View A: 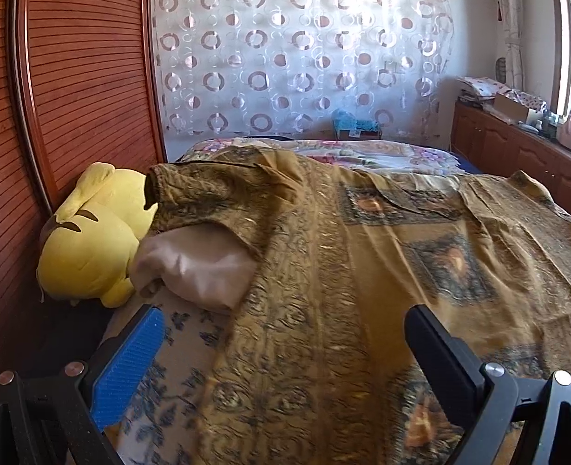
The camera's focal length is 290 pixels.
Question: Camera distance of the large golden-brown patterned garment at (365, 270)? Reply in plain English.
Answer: About 268 millimeters.

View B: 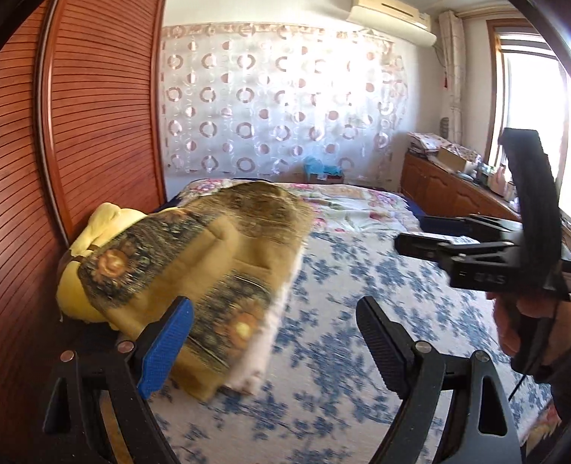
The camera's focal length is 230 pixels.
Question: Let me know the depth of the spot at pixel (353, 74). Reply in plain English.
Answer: Around 1624 millimeters.

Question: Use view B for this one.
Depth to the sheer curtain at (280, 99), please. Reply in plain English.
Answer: Roughly 1720 millimeters from the viewpoint.

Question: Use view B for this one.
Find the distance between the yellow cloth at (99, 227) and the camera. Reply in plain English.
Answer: Depth: 459 millimeters.

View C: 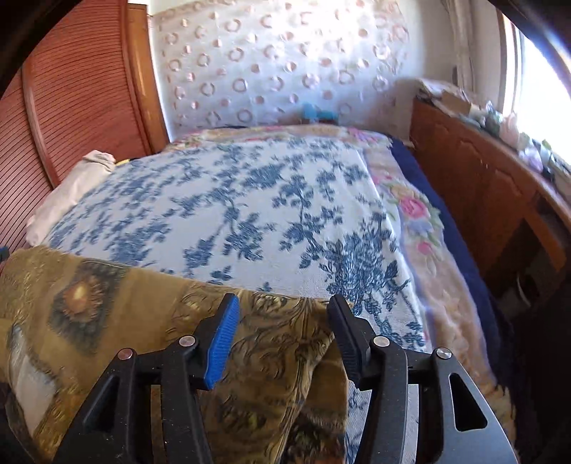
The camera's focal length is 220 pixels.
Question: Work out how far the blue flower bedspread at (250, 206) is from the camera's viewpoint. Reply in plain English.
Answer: I'd say 239 millimeters.

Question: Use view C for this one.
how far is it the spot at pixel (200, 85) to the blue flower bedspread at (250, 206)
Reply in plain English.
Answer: Just about 2073 millimeters.

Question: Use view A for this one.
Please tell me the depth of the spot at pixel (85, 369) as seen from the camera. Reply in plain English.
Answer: Depth: 61 millimeters.

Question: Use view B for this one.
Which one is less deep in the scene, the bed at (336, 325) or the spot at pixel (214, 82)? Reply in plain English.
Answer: Should be the bed at (336, 325).

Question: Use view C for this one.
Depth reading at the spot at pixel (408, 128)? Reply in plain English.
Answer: Approximately 1647 millimeters.

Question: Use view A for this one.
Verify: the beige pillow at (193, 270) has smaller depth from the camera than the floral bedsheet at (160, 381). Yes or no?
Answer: No.

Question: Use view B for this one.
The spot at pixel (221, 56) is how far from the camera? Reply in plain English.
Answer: 1471 millimeters or so.

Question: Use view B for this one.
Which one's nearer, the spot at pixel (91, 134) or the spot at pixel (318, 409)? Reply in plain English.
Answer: The spot at pixel (318, 409) is closer.

